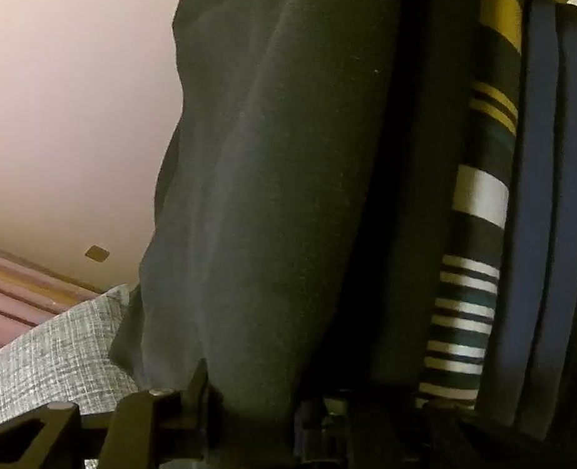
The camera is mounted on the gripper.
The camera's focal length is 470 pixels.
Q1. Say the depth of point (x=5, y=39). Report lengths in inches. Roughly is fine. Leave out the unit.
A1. 46

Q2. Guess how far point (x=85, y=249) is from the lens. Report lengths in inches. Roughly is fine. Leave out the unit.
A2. 78

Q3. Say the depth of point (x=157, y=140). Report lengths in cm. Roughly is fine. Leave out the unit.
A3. 162

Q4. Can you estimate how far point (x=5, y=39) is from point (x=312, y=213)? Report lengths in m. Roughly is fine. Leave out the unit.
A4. 1.50

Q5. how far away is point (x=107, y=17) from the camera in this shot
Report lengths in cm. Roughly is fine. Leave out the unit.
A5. 122

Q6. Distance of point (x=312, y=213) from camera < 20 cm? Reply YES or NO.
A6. YES

